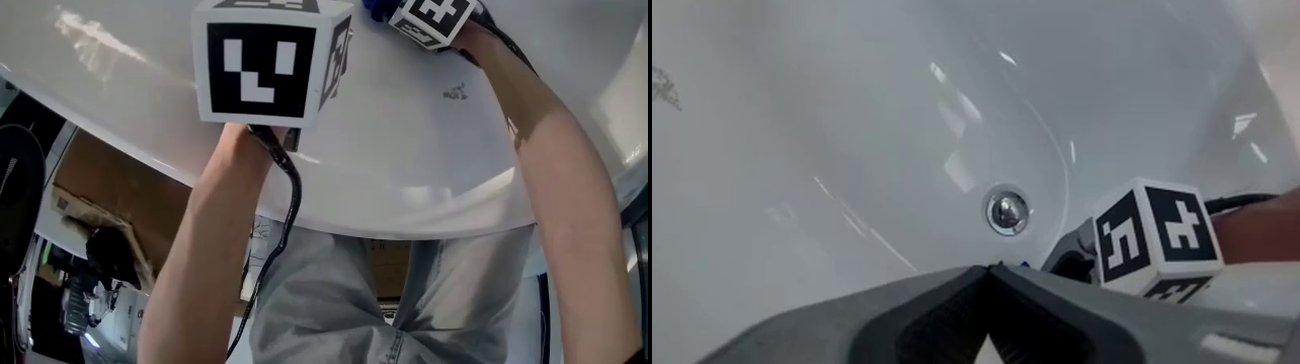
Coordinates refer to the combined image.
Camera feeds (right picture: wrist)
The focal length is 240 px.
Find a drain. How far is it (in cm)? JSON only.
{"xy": [1006, 212], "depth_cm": 36.9}
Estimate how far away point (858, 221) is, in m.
0.313
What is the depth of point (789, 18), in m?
0.343
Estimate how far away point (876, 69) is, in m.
0.368
